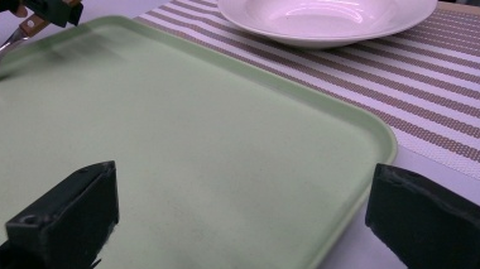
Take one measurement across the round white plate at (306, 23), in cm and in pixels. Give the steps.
Real size ≈ 15.0 cm
Opposite edges: (234, 23), (417, 23)
Size in pixels = 417 - 234 = 183 px
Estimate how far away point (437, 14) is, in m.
0.31
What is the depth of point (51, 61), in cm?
31.1
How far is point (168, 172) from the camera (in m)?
0.18
